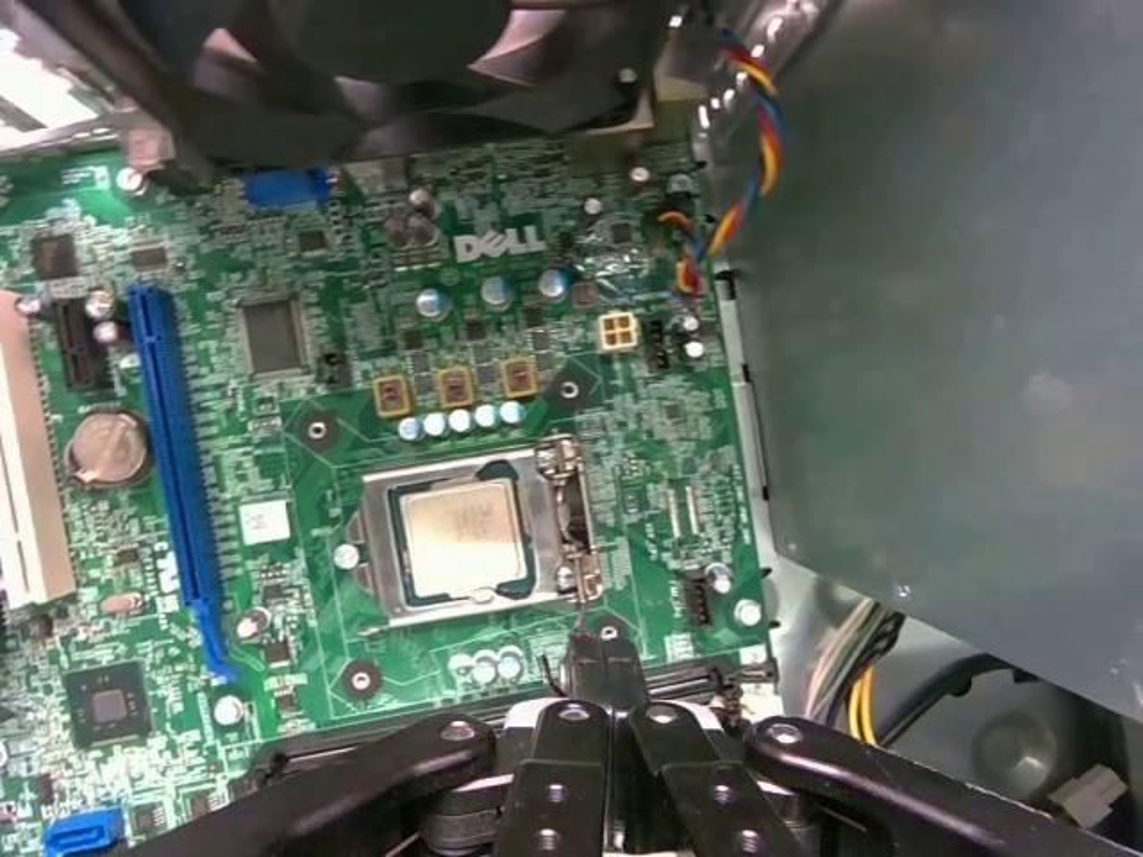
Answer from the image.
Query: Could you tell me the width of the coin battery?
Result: About 23 mm.
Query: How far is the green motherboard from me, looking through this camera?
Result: About 207 mm.
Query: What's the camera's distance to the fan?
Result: About 126 mm.
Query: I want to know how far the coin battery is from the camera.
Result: About 197 mm.
